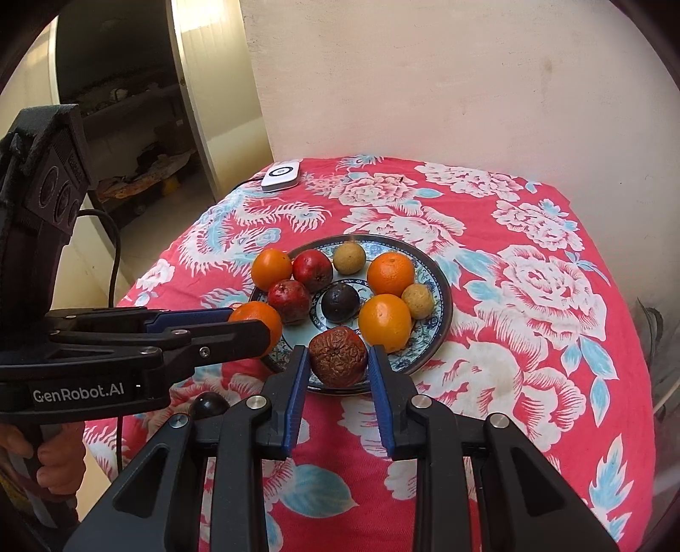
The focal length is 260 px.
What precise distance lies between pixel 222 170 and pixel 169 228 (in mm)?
718

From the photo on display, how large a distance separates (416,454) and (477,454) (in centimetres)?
2.0

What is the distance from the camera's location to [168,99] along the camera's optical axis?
223.7cm

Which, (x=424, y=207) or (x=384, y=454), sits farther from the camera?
(x=424, y=207)

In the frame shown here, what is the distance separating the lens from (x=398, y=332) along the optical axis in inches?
5.65

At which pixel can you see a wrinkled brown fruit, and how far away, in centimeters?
(338,357), 11.7 centimeters

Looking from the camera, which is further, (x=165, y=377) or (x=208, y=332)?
(x=208, y=332)

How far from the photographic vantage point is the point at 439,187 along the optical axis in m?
0.33

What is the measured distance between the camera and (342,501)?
0.10 meters

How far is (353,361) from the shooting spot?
4.66 inches

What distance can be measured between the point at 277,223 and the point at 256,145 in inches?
63.08

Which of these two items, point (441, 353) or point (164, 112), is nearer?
point (441, 353)

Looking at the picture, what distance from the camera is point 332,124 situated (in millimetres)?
409

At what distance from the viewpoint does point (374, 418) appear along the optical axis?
13.4 cm

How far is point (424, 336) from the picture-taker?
16.0 cm

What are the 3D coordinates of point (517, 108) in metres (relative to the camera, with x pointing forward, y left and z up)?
(0.270, -0.279, 0.280)

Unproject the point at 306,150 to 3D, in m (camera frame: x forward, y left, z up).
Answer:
(0.462, 0.068, 0.264)

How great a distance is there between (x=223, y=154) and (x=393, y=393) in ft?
5.46
